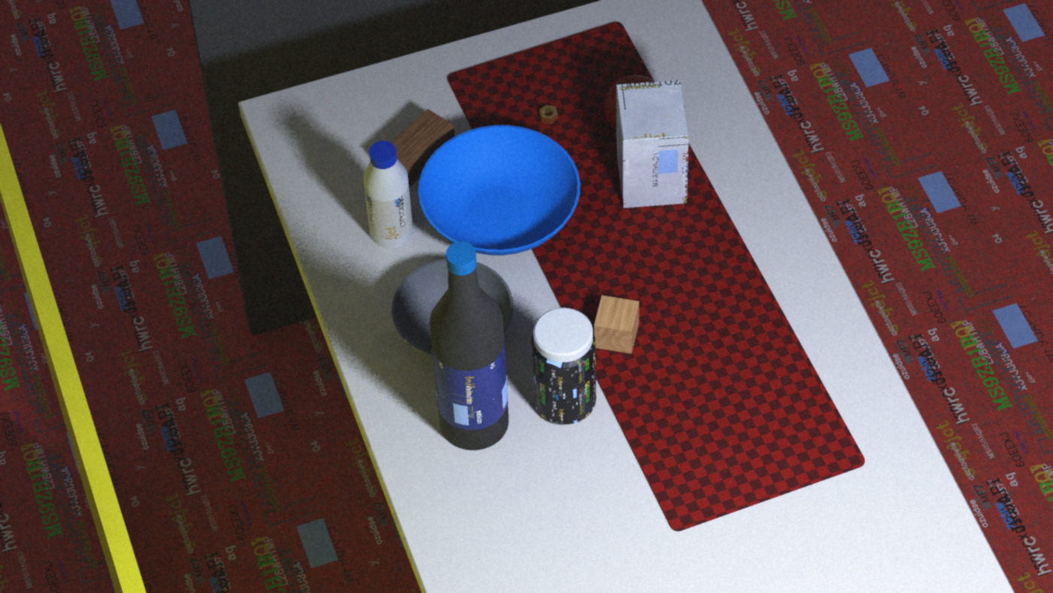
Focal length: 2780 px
From the look of it, the nut near [548, 110] is 11 ft from the camera.
The depth of the bowl near [499, 189] is 11 ft.
In this image, the depth of the spot at pixel [467, 296] is roughly 9 ft.
Between the spot at pixel [377, 193] and the box near [652, 144], the distance is 1 ft.
